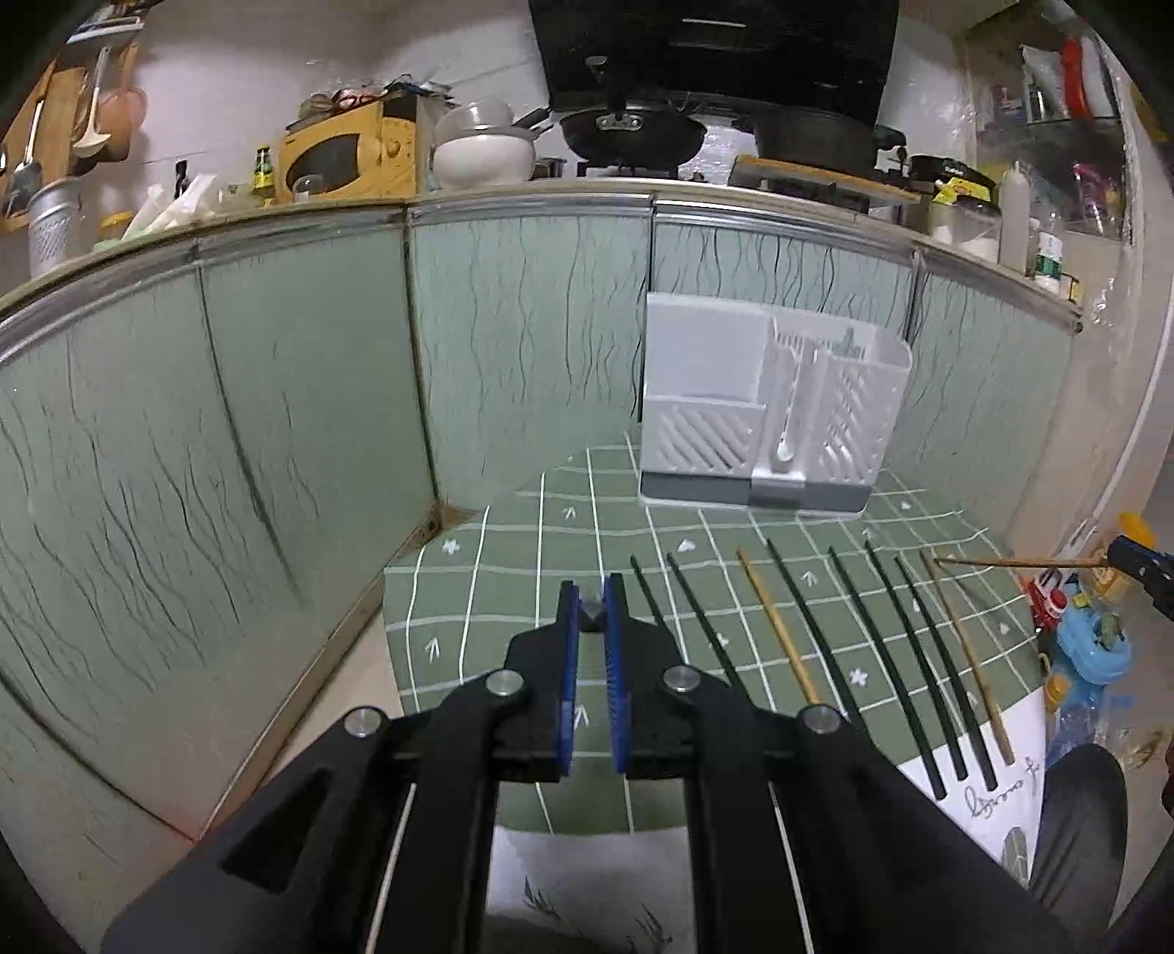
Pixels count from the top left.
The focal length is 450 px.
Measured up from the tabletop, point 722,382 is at 12 cm.
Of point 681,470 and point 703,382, point 681,470 is lower.
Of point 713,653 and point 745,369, point 713,653 is lower.
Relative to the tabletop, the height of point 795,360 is 15 cm.
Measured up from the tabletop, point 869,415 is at 11 cm.
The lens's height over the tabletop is 24 cm.
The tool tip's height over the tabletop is 14 cm.
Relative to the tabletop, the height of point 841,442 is 8 cm.
